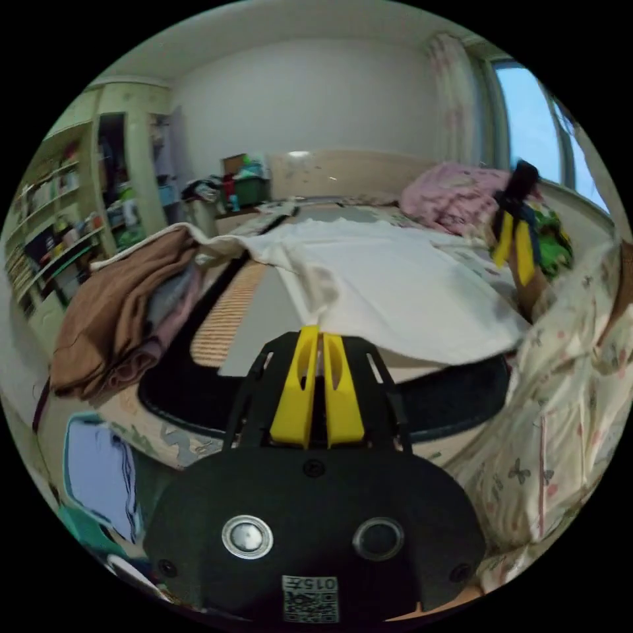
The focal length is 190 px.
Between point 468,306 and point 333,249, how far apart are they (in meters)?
0.438

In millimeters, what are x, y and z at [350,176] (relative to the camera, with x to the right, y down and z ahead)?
(485, -2224, 2260)

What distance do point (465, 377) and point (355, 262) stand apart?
0.403 m

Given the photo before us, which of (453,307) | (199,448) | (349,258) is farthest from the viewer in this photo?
(349,258)

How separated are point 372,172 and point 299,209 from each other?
1473mm

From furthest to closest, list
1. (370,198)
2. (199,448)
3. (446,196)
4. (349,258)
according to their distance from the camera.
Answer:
1. (370,198)
2. (446,196)
3. (349,258)
4. (199,448)

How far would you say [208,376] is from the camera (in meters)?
0.260

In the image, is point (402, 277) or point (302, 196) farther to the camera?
point (302, 196)

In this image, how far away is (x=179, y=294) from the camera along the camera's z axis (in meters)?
0.360

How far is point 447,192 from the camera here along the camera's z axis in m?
0.987

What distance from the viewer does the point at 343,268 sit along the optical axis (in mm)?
481

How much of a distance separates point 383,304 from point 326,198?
262.1cm

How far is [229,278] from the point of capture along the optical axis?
0.528 m

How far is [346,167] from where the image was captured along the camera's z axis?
218.5 centimetres

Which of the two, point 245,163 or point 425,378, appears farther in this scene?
point 245,163

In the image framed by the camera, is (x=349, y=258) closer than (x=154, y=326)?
No

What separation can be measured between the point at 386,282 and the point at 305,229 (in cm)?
57.2

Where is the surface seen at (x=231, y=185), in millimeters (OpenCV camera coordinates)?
(-1229, -1959, 2030)

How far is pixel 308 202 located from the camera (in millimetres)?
2300

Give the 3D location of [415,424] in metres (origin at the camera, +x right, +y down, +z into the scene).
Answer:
(0.125, 0.129, 0.200)

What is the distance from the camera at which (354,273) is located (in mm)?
460

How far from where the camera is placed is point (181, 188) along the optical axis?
2323mm

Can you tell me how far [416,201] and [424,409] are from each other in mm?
1714
